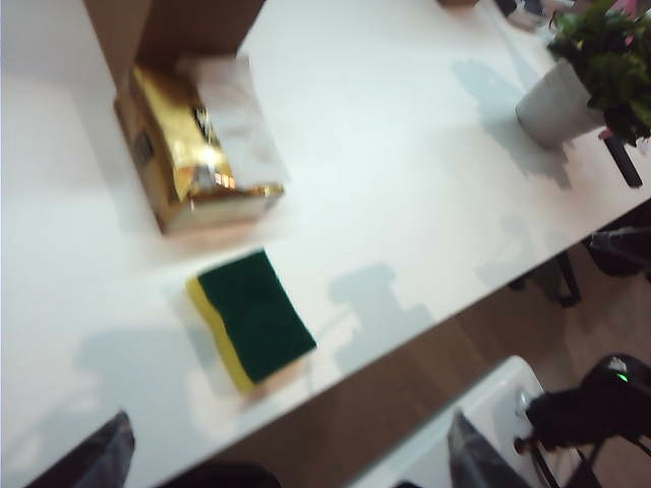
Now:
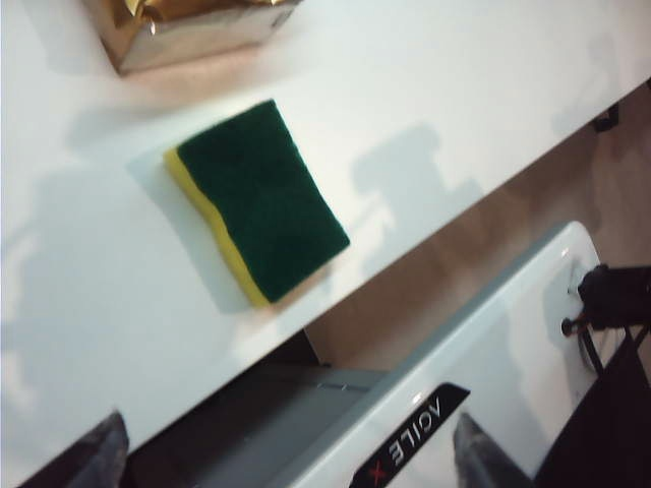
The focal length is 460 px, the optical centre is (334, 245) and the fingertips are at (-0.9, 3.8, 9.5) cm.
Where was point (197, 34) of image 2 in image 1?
[217, 209]
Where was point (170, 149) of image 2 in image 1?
[191, 278]
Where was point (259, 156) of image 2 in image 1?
[252, 283]
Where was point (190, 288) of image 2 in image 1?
[194, 375]
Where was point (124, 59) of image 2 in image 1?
[169, 223]
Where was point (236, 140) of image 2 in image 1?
[237, 273]
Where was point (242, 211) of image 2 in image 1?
[237, 318]
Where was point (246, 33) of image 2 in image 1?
[248, 210]
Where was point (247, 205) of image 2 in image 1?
[241, 313]
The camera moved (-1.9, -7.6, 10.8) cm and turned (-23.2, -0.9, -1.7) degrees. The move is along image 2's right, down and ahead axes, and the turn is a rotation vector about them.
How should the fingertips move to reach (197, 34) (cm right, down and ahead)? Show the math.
In image 1: (217, 209)
Lens distortion: small
Without the rotation = (217, 209) rotated by (23.2, 0.9, 1.7) degrees = (215, 0)
Shift in y = 0 − 34 = -34 px
Pixels from centre = 0 − 245 = -245 px
Depth = (focal length × move down − pixels from centre × move ahead) ÷ shift = (460 × (-7.6) − (-245) × 10.8) ÷ (-34) = (-3496 − (-2646)) ÷ (-34) = -850 ÷ (-34) = 25.0 cm
Right of the camera ≈ -7.3 cm
Down from the camera ≈ -11.4 cm
From the fingertips = (right, down, depth) − fingertips = (-7.3, -11.4, 25.0) − (-0.9, 3.8, 9.5) = (-6.4, -15.2, 15.5) cm
Between the fingers? no
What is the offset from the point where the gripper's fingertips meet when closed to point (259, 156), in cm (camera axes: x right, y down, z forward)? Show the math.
In image 1: (252, 283)
Lens distortion: small
Without the rotation = (252, 283) rotated by (23.2, 0.9, 1.7) degrees = (257, 89)
Shift in y = 89 − 156 = -67 px
Pixels from centre = 89 − 245 = -156 px
Depth = (focal length × move down − pixels from centre × move ahead) ÷ shift = (460 × (-7.6) − (-156) × 10.8) ÷ (-67) = (-3496 − (-1684.8)) ÷ (-67) = -1811.2 ÷ (-67) = 27.0 cm
Right of the camera = (x − centre x) × depth ÷ focal length = (259 − 334) × 27.0 ÷ 460 = -4.4 cm
Down from the camera = (y − centre y) × depth ÷ focal length = (156 − 245) × 27.0 ÷ 460 = -5.2 cm
From the fingertips = (right, down, depth) − fingertips = (-4.4, -5.2, 27.0) − (-0.9, 3.8, 9.5) = (-3.5, -9.0, 17.5) cm
Between the fingers? no
